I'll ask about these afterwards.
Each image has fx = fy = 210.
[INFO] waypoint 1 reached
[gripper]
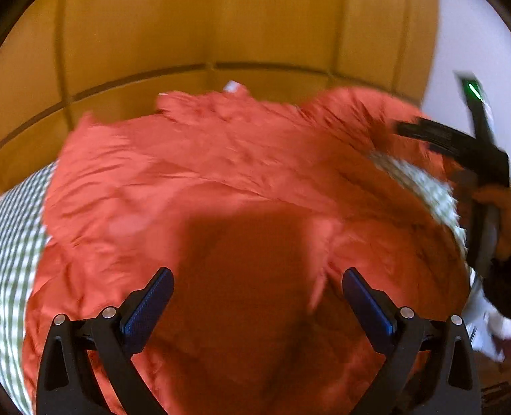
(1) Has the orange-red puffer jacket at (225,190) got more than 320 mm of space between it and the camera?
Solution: no
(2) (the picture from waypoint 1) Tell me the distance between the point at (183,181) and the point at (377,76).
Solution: 875 mm
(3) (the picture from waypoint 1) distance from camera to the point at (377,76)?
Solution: 604 mm
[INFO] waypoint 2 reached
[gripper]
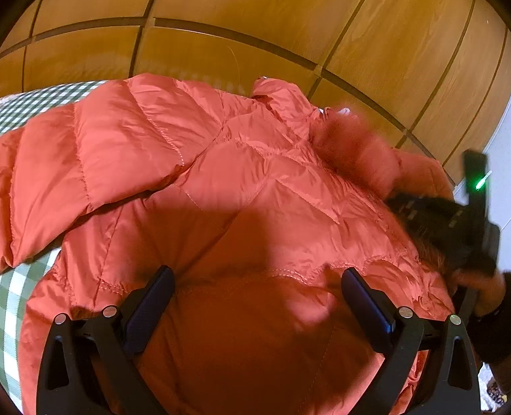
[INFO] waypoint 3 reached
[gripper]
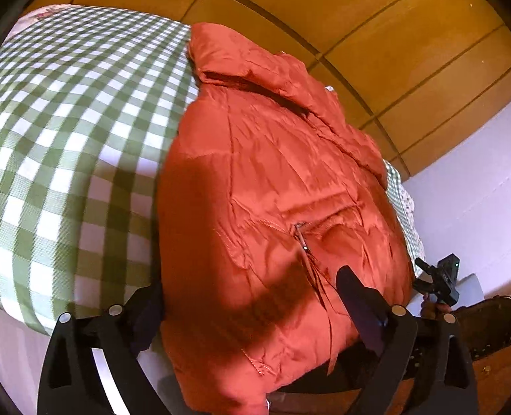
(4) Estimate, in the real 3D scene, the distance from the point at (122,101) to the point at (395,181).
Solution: 1107 mm
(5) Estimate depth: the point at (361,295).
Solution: 80 mm
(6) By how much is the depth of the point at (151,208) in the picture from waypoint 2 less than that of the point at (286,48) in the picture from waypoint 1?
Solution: 334 mm
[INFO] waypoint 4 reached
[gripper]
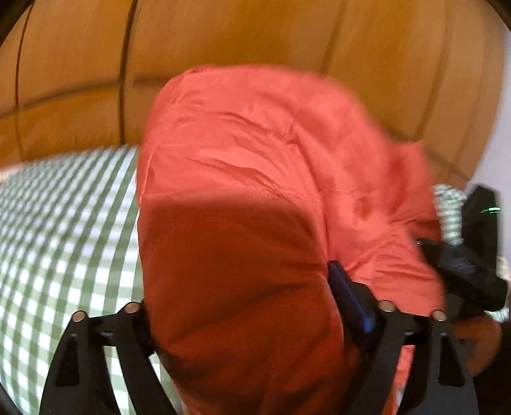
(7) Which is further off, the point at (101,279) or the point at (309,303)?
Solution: the point at (101,279)
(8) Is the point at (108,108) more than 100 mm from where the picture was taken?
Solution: yes
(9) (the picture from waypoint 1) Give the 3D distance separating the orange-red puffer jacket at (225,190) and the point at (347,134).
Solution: 264 mm
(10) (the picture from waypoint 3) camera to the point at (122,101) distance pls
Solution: 136 mm
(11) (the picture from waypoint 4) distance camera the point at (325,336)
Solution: 69 mm
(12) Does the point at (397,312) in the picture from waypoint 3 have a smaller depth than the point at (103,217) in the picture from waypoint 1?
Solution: yes
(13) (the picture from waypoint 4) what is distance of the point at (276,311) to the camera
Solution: 73 mm
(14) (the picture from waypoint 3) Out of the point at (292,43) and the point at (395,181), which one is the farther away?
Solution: the point at (395,181)
